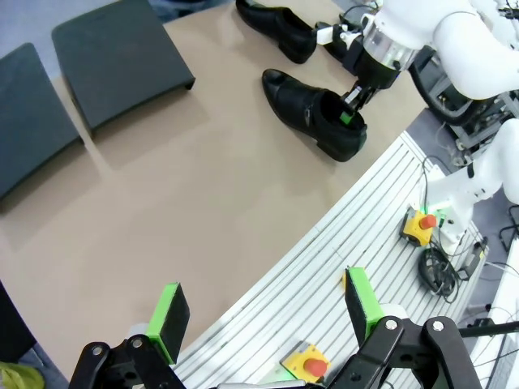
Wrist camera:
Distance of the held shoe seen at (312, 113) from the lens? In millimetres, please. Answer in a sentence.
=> In this image, the depth of the held shoe seen at (312, 113) is roughly 543 mm.
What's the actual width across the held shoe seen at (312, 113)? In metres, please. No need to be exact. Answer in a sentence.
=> A grasp on the held shoe seen at (312, 113) requires a jaw opening of about 0.10 m.
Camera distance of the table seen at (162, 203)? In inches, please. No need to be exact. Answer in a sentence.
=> The z-distance from the camera to the table seen at (162, 203) is 19 in.
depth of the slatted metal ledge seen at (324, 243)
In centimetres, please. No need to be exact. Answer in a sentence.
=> In camera coordinates, the slatted metal ledge seen at (324, 243) has a depth of 71 cm.
